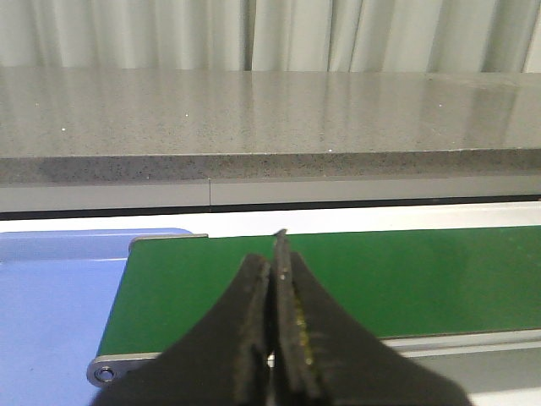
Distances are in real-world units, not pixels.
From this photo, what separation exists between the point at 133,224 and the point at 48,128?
224 millimetres

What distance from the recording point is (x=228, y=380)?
61 millimetres

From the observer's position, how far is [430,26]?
113.2cm

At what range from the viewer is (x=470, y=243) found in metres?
0.435

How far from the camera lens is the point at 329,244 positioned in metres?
0.432

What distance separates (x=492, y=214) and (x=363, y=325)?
1.308 ft

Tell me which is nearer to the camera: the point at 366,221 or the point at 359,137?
the point at 366,221

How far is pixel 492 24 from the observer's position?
3.812ft

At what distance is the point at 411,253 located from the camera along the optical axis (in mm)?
421

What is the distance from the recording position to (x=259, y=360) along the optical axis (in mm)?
79

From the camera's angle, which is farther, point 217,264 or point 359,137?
point 359,137

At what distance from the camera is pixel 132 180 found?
0.583 metres

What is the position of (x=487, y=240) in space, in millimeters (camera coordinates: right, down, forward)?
(226, 59, 437)

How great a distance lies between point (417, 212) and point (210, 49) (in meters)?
0.746

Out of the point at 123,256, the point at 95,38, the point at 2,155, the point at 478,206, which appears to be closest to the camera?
the point at 123,256

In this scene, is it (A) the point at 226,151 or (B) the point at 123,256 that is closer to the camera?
(B) the point at 123,256

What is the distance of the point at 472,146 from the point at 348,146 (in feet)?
0.609

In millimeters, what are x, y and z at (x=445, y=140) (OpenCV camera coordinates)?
(270, -67, 647)

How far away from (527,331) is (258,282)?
331mm

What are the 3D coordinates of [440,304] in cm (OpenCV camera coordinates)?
(14.5, 10.3, 35.6)

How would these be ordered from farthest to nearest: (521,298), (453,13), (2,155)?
1. (453,13)
2. (2,155)
3. (521,298)

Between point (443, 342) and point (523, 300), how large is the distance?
91mm

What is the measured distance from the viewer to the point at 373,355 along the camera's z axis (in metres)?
0.066
